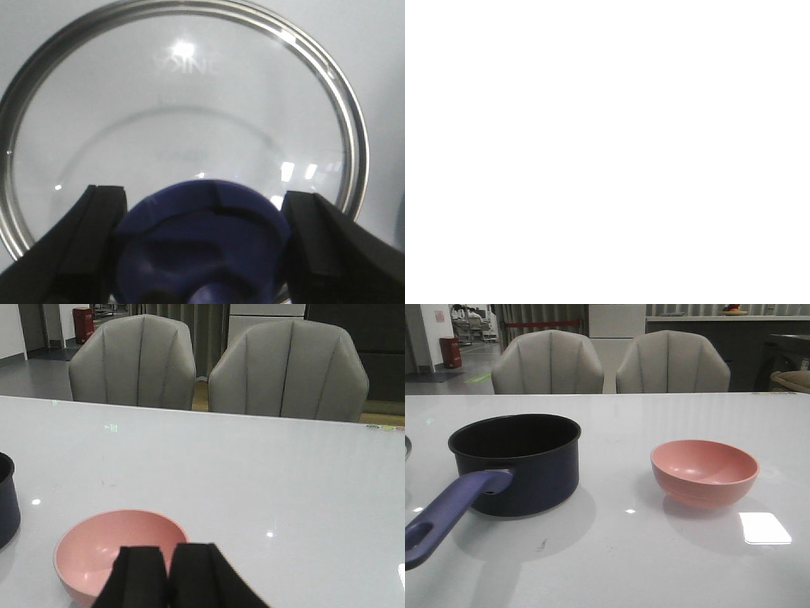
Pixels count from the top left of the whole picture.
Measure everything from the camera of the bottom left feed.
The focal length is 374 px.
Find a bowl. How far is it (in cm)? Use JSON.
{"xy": [100, 543], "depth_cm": 41.6}
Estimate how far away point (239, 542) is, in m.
0.465
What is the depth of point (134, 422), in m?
0.843
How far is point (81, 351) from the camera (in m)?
1.323
